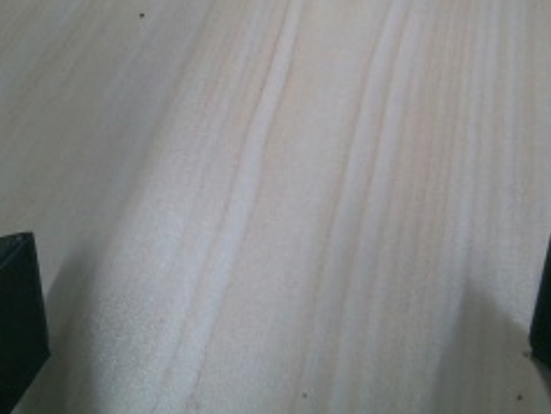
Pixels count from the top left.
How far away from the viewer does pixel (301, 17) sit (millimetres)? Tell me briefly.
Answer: From the lens, pixel (301, 17) is about 140 mm away.
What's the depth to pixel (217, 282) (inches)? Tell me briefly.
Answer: Pixel (217, 282) lies at roughly 4.0 in from the camera.
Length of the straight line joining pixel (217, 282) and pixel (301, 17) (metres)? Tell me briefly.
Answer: The real-world distance between pixel (217, 282) and pixel (301, 17) is approximately 0.079 m.
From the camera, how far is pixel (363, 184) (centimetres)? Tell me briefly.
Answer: Along the camera's viewing axis, pixel (363, 184) is 11.6 cm out.
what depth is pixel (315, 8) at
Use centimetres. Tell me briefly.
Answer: The z-distance from the camera to pixel (315, 8) is 14.2 cm.
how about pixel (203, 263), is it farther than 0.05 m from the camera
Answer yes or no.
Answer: Yes
